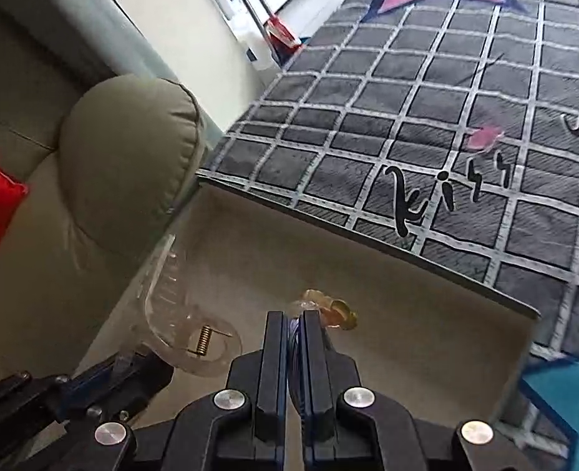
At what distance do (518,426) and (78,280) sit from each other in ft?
1.698

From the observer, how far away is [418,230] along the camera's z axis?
0.656 feet

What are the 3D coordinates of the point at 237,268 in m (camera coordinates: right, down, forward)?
(-0.031, 0.020, 0.229)

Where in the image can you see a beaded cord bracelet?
(330, 304)

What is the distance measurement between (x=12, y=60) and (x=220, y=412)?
42.53 inches

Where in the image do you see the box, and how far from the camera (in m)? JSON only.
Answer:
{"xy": [362, 257], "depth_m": 0.178}

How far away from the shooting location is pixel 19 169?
754mm

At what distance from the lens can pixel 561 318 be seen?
5.74 inches

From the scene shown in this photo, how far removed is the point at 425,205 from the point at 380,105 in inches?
3.66

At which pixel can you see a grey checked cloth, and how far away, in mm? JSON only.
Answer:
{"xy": [486, 101], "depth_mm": 222}

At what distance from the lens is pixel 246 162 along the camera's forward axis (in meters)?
0.283

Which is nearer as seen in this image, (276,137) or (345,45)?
(276,137)

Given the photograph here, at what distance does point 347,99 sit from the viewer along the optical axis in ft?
0.902

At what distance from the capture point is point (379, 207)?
21.7 centimetres

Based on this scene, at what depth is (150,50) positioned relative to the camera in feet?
2.592

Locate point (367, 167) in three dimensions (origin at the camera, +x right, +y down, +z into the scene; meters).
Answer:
(0.049, -0.042, 0.235)

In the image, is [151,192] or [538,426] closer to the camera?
[538,426]

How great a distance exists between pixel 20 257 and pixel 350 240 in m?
0.608

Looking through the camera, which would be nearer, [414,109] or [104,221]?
[414,109]

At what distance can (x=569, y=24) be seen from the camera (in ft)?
0.745
